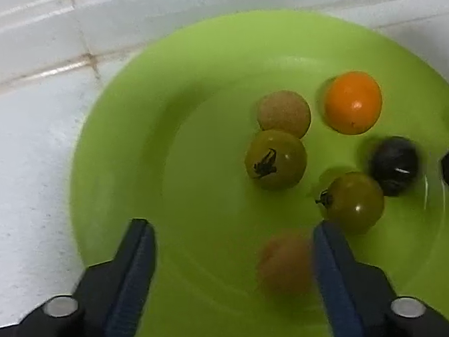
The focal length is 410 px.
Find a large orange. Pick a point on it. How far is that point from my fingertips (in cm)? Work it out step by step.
Where the fingertips would meet: at (233, 232), depth: about 13.1 cm
Large orange: at (351, 98), depth: about 20.3 cm
Forward = object depth - fingertip depth = 20.3 - 13.1 = 7.2 cm
Right of the fingertips: about 6.0 cm
Down from the fingertips: about -4.8 cm
Straight-line distance = sqrt(forward^2 + right^2 + down^2) = sqrt(7.2^2 + 6.0^2 + (-4.8)^2) = 10.5 cm
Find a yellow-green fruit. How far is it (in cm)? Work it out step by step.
Pixel: (273, 156)
Edges: (245, 159), (306, 159)
Size in the image = 306 - 245 = 61 px
Real size: about 2.8 cm
Depth = focal length * real size / size in the image = 410 * 2.8 / 61 = 18.8 cm
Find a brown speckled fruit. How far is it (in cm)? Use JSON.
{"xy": [284, 261], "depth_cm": 15.4}
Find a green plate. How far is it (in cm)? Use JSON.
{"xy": [166, 138], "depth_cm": 21.1}
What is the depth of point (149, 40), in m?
0.26
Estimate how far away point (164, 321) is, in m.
0.15
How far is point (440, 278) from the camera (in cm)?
16.2
